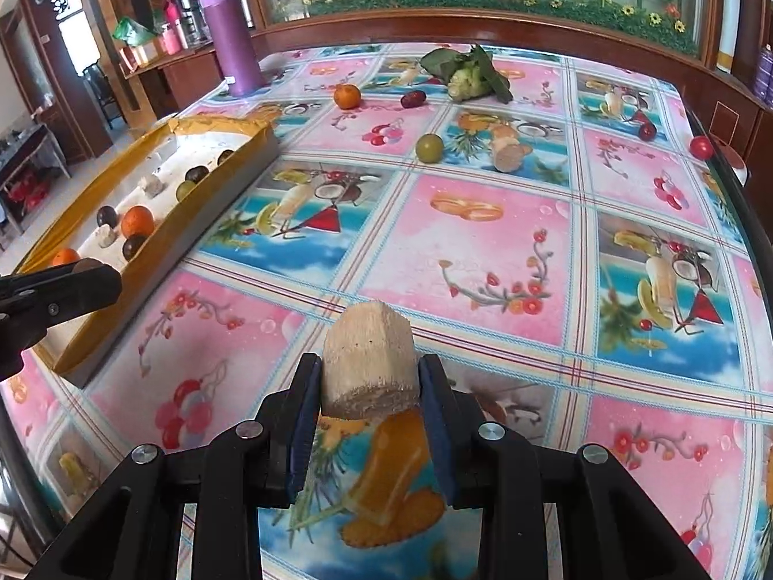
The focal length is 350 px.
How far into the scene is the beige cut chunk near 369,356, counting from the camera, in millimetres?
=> 105 millimetres
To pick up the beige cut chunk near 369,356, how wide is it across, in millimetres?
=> 31 millimetres
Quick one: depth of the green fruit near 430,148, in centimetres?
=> 27.9 centimetres
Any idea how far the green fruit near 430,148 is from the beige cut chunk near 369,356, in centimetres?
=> 22.3 centimetres
